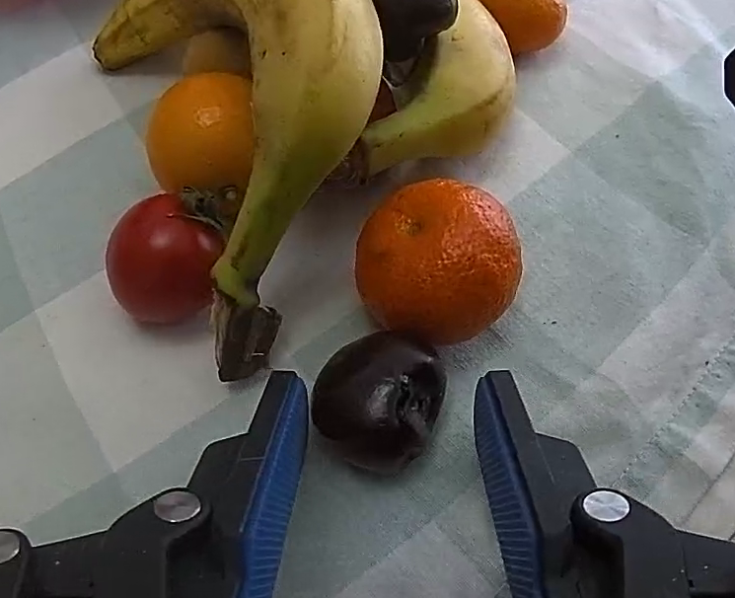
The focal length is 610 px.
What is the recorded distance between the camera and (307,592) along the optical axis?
12.3 cm

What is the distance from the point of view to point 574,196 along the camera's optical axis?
17.6cm

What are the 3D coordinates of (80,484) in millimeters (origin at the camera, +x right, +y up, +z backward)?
(-71, -47, -135)

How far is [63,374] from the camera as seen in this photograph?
0.149 m

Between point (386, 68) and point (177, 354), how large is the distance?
9.5 cm

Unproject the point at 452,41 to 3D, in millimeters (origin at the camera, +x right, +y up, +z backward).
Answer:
(24, 74, -163)

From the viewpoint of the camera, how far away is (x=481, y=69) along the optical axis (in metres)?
0.161

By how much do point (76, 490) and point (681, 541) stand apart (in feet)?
0.431

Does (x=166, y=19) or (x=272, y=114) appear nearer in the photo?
(x=272, y=114)

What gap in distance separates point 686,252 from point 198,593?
15.7 centimetres

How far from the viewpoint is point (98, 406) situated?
0.477 feet

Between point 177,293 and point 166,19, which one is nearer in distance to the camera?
point 177,293

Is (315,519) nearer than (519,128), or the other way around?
(315,519)

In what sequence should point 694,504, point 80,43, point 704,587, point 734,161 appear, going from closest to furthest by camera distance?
point 704,587 < point 694,504 < point 734,161 < point 80,43

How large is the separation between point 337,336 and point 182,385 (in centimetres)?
4.2

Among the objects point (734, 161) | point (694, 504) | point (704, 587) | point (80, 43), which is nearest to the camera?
point (704, 587)

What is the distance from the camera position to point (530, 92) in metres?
0.197

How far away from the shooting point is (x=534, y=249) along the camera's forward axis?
0.167 m

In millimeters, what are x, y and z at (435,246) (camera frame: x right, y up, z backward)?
(15, 11, -131)

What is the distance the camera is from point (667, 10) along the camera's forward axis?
224 mm

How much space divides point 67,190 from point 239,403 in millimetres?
94

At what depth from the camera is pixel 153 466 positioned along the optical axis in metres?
0.138

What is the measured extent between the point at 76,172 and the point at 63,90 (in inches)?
1.79
